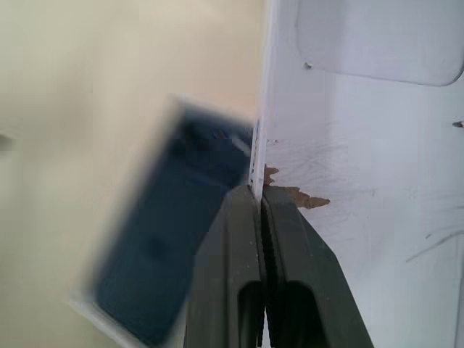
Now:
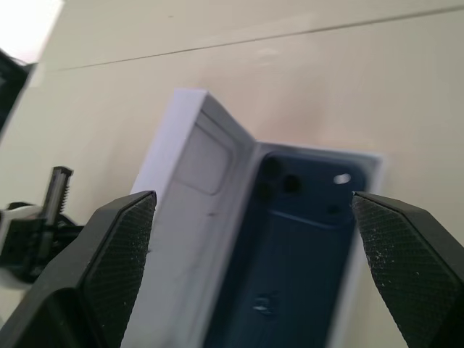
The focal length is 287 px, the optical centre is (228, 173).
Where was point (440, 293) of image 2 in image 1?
on the gripper
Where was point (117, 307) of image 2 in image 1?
on the gripper
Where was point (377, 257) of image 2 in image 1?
on the gripper
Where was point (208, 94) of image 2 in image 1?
moved
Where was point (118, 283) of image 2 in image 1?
on the gripper
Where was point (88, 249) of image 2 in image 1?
on the gripper
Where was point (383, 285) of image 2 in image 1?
on the gripper
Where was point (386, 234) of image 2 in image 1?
on the gripper
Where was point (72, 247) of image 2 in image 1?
on the gripper
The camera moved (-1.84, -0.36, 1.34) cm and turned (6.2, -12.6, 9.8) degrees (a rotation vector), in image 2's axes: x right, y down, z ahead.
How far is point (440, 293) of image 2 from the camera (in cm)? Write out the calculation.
In image 1: it moves with the camera, so can't triangulate
Depth by eye ≈ 6.0 cm
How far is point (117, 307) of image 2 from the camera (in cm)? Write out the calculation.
In image 1: it moves with the camera, so can't triangulate
Depth by eye ≈ 6.7 cm
